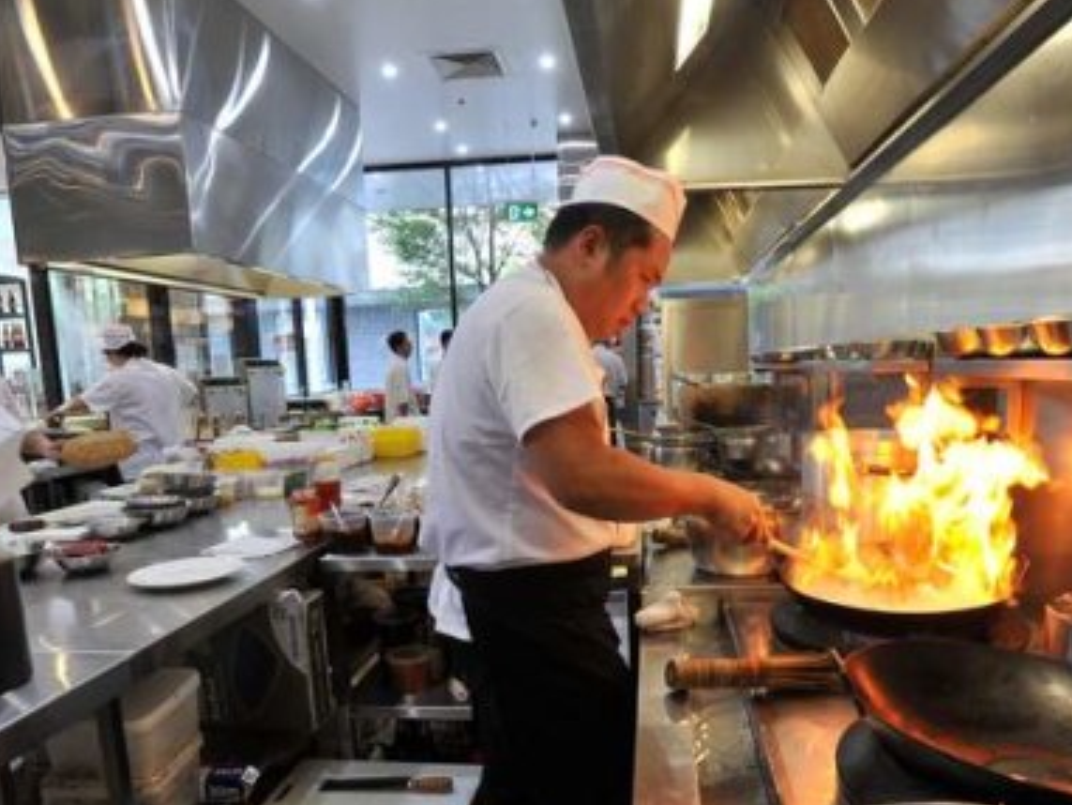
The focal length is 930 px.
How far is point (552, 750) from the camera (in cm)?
165.1
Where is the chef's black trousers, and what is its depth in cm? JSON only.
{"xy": [552, 710], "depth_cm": 163.9}
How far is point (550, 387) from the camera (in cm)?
144.9
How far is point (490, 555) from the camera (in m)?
1.609
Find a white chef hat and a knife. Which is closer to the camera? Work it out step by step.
White chef hat: pixel (631, 192), depth ≈ 160.7 cm
Knife: pixel (392, 783), depth ≈ 217.5 cm
Comparison: 160.7 < 217.5
Answer: white chef hat
